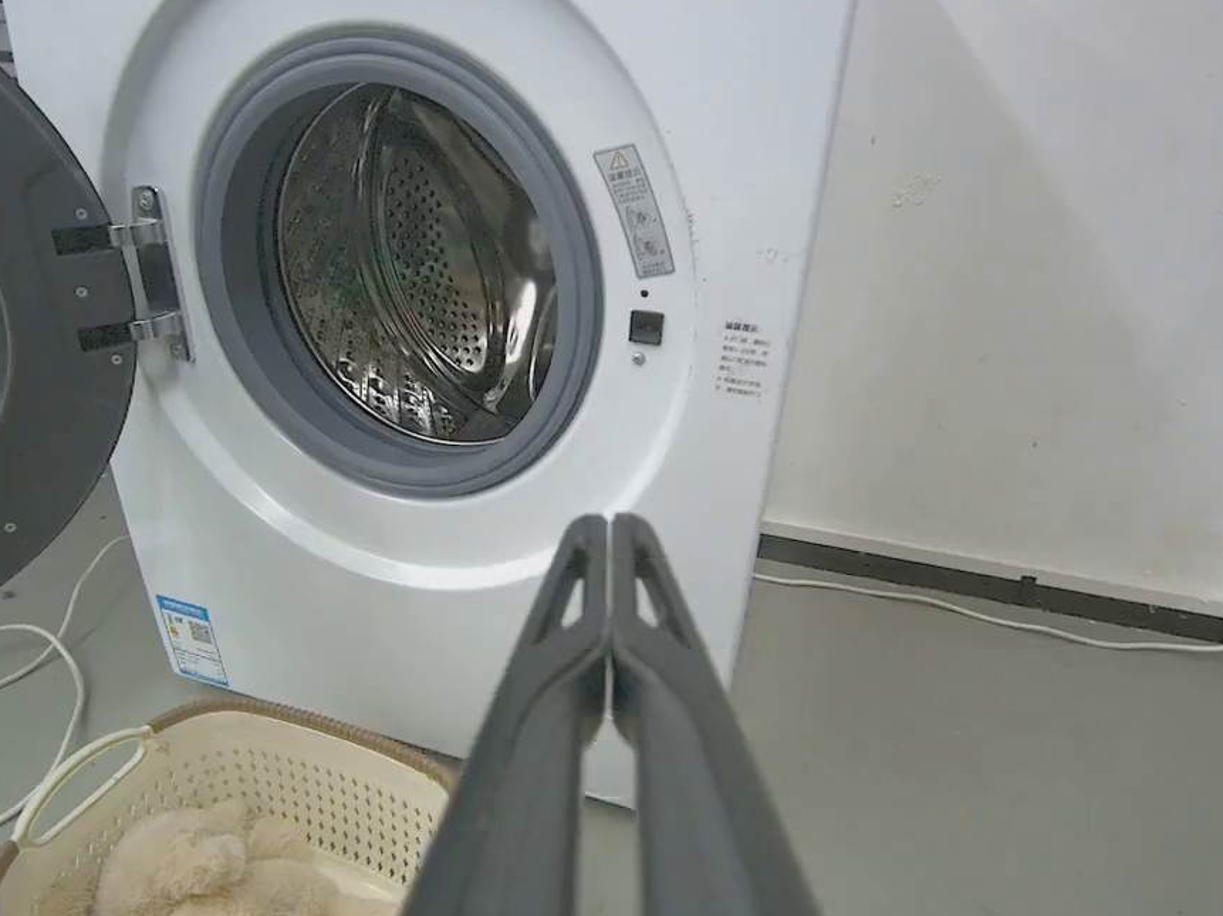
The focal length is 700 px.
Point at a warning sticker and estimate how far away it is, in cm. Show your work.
Position in the image: (618, 162)
Edges: (614, 148), (659, 274)
Span in the image = √((659 - 614)² + (274 - 148)²) = 134 px
True span ≈ 8.0 cm
Distance from the camera = focal length × true span / span in the image = 700 × 8.0 / 134 = 41.8 cm
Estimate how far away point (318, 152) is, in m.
0.589
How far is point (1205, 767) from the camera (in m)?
0.757
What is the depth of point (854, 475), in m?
1.013
